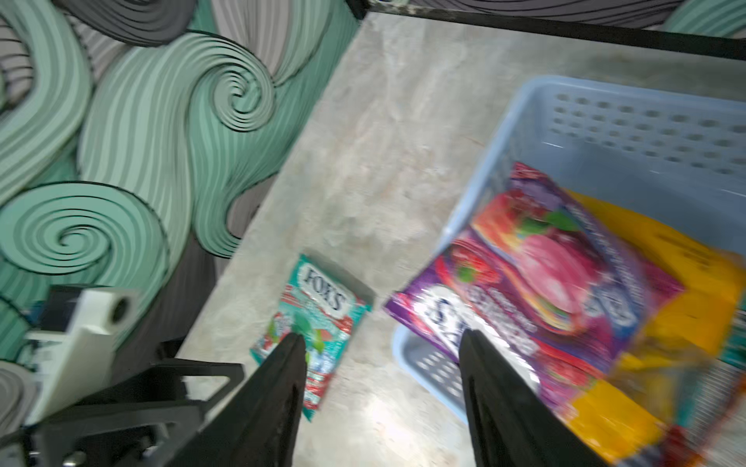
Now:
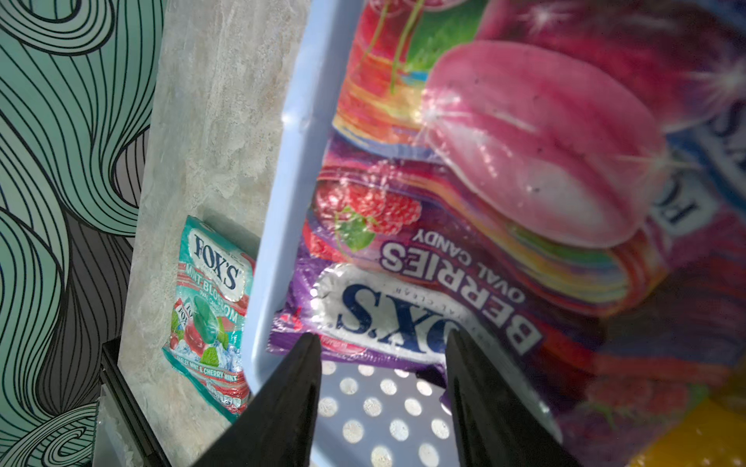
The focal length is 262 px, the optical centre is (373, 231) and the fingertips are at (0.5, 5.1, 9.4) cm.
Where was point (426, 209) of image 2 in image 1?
[503, 280]
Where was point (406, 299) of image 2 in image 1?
[465, 320]
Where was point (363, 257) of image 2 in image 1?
[461, 286]
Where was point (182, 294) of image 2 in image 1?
[282, 308]
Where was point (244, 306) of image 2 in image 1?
[344, 324]
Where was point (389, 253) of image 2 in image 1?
[473, 290]
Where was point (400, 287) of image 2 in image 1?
[465, 312]
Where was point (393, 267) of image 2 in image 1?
[472, 298]
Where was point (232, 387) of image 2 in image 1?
[316, 385]
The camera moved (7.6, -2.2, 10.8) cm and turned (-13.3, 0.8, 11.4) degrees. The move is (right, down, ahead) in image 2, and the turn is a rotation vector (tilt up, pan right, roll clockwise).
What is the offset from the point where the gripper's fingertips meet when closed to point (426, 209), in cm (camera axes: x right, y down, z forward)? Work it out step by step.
Match in image 1: (503, 280)
Lens distortion: small
Corrected for the turn = (503, 280) rotated by (13.3, -0.8, -11.4) degrees = (499, 193)
Parallax in x = 499 − 426 = 73 px
Pixels from centre = 499 − 373 = 126 px
Depth = (focal length × move right − pixels from centre × move ahead) ÷ parallax = (262 × 7.6 − 126 × 10.8) ÷ 73 = (1991.2 − 1360.8) ÷ 73 = 630.4 ÷ 73 = 8.6 cm
Right of the camera = (x − centre x) × depth ÷ focal length = (426 − 373) × 8.6 ÷ 262 = 1.7 cm
Down from the camera = (y − centre y) × depth ÷ focal length = (209 − 231) × 8.6 ÷ 262 = -0.7 cm
From the fingertips = (right, down, depth) − fingertips = (1.7, -0.7, 8.6) − (0.5, 5.1, 9.4) = (1.2, -5.8, -0.8) cm
If I closed now, would that point be between the fingertips? no
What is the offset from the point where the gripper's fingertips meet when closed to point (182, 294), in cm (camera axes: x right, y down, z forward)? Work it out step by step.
Match in image 1: (282, 308)
Lens distortion: small
Corrected for the turn = (282, 308) rotated by (13.3, -0.8, -11.4) degrees = (293, 262)
Parallax in x = 293 − 182 = 111 px
Pixels from centre = 293 − 373 = -80 px
Depth = (focal length × move right − pixels from centre × move ahead) ÷ parallax = (262 × 7.6 − (-80) × 10.8) ÷ 111 = (1991.2 − (-864)) ÷ 111 = 2855.2 ÷ 111 = 25.7 cm
Right of the camera ≈ -18.8 cm
Down from the camera ≈ 5.8 cm
From the fingertips = (right, down, depth) − fingertips = (-18.8, 5.8, 25.7) − (0.5, 5.1, 9.4) = (-19.3, 0.7, 16.3) cm
If I closed now, would that point be between the fingertips? no
